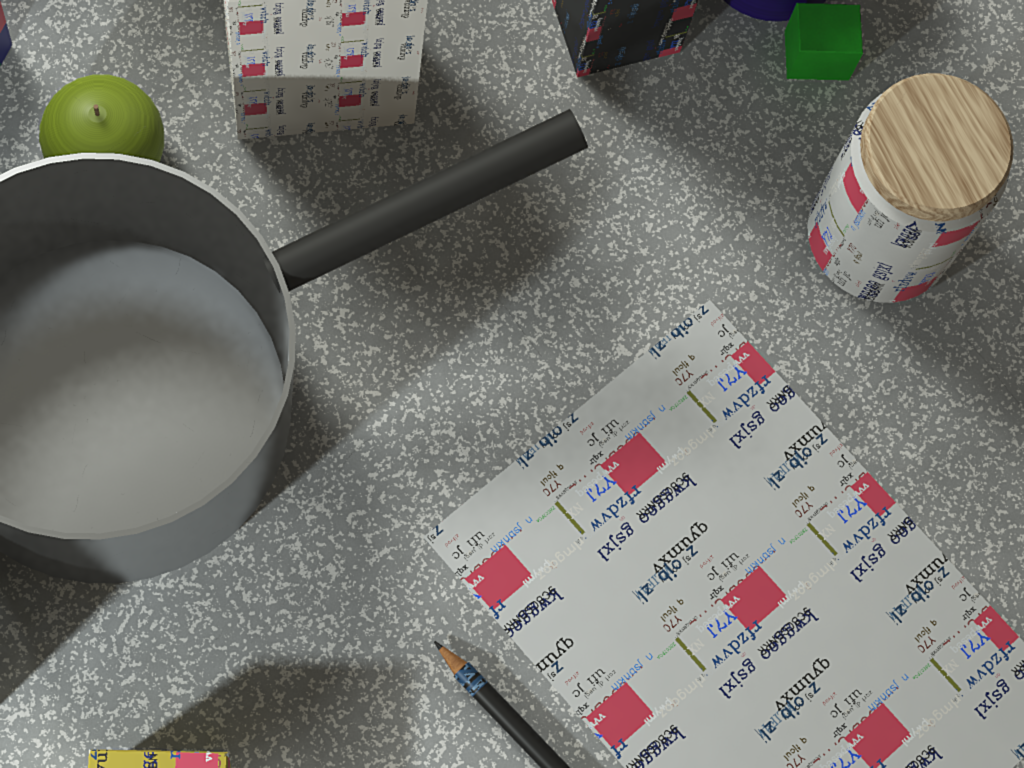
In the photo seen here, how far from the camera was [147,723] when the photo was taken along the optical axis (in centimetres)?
124.7

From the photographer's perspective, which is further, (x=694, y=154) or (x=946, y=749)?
(x=694, y=154)

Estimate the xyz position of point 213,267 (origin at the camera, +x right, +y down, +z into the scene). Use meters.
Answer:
(-0.163, -0.064, 1.312)

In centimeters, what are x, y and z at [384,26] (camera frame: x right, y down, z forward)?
(-6.5, -18.2, 122.7)

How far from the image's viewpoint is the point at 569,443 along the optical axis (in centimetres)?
130.9

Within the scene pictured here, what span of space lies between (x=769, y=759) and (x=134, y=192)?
0.446 meters

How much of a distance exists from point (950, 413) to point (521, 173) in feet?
0.965

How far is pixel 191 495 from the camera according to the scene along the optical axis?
127.9cm

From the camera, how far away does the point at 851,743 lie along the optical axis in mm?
1274

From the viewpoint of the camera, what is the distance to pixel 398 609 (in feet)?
4.182

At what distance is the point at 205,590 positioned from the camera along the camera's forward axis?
49.97 inches

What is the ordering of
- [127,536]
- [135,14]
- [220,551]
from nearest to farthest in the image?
[127,536], [220,551], [135,14]

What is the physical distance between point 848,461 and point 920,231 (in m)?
0.149

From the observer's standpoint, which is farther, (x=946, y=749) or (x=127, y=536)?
(x=946, y=749)

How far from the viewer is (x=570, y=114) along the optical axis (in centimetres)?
120.9

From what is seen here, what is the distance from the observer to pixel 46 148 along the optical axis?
4.221 ft

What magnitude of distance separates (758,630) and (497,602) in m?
0.141
